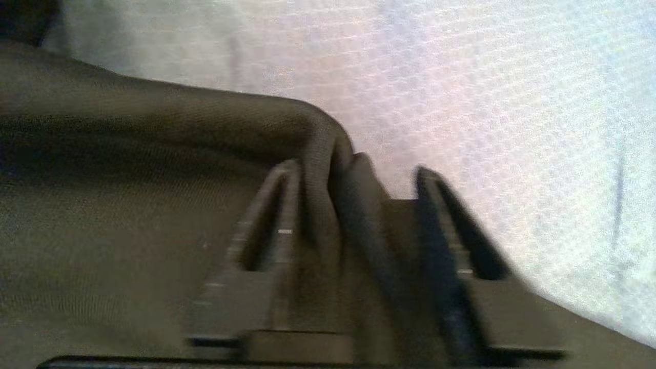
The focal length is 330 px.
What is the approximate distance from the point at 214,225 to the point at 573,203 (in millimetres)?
208

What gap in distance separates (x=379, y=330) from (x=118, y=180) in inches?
4.23

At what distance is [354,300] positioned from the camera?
125mm

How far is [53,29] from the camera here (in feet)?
0.455

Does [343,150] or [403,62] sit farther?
[403,62]

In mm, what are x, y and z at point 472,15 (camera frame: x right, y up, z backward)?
(85, 102, -195)

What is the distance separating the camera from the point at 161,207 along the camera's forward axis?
0.393 ft

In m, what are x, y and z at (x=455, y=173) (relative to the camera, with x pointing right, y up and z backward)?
(0.069, 0.007, -0.182)

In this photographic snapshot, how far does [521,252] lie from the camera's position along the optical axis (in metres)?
0.188

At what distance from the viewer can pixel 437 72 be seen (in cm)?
18.5

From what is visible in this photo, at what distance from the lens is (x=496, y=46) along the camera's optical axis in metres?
0.197

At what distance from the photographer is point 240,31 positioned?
0.514 ft

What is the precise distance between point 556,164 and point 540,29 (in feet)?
0.278

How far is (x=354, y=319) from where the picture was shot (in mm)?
122

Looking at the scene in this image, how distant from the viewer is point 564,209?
0.199 m

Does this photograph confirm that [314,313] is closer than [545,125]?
Yes

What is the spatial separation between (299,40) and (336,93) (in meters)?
0.032

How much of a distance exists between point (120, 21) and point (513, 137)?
0.212m

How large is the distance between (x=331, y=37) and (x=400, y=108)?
51mm

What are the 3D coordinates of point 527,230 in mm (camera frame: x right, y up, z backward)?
(115, -26, -191)

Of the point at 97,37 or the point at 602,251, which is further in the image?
the point at 602,251
